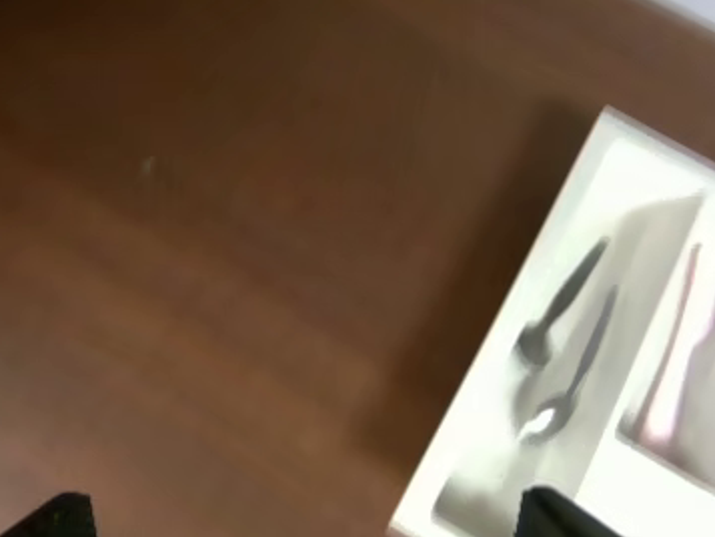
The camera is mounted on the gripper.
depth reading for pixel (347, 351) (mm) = 452
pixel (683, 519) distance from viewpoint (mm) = 429
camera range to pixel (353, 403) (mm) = 441
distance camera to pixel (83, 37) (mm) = 513
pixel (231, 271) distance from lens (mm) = 461
